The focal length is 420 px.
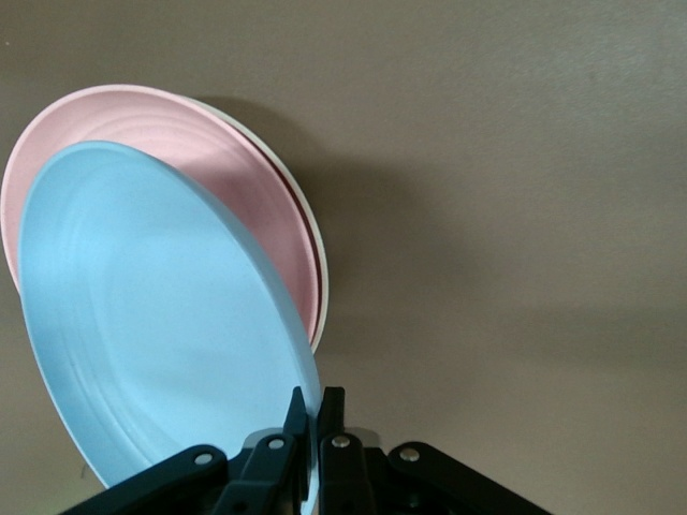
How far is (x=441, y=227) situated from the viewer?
22.8 cm

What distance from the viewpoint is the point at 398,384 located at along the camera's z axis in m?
0.26

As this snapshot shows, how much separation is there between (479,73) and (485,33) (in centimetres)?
1.8

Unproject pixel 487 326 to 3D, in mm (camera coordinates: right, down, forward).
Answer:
(81, 39, 238)

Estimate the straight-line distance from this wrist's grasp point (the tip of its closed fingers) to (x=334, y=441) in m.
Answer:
0.05

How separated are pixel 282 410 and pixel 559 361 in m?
0.16

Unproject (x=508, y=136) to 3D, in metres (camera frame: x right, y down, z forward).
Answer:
(0.081, -0.061, 0.207)

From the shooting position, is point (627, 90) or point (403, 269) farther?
point (403, 269)

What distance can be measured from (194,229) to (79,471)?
351 mm

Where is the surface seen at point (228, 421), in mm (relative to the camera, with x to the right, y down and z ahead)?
(-57, 78, 200)

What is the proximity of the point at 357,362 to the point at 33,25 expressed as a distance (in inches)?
11.30

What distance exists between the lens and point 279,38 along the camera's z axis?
0.721ft

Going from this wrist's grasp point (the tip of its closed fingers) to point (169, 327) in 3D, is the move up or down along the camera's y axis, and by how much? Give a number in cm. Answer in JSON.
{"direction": "up", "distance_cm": 2.7}

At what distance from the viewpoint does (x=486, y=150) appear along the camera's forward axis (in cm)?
21.1

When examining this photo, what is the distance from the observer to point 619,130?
0.635 feet

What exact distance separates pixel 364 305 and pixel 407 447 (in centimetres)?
14.4

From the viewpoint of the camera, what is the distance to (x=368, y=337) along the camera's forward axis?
0.847 ft

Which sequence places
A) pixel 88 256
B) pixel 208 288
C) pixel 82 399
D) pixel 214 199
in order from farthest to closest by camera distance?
pixel 82 399, pixel 88 256, pixel 208 288, pixel 214 199

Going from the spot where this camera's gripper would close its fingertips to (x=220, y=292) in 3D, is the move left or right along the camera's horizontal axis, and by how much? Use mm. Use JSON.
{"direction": "left", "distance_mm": 43}

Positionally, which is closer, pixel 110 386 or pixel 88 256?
pixel 88 256

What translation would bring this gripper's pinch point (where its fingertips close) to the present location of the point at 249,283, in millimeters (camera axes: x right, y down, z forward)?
(-28, -50, 5)

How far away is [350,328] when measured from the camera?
259 millimetres

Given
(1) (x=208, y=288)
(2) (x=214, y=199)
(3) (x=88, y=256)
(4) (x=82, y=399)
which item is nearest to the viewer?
(2) (x=214, y=199)

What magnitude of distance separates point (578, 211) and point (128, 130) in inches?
9.18

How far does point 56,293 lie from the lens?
215 mm

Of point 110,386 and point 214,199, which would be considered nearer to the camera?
point 214,199

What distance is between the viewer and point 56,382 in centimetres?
22.5
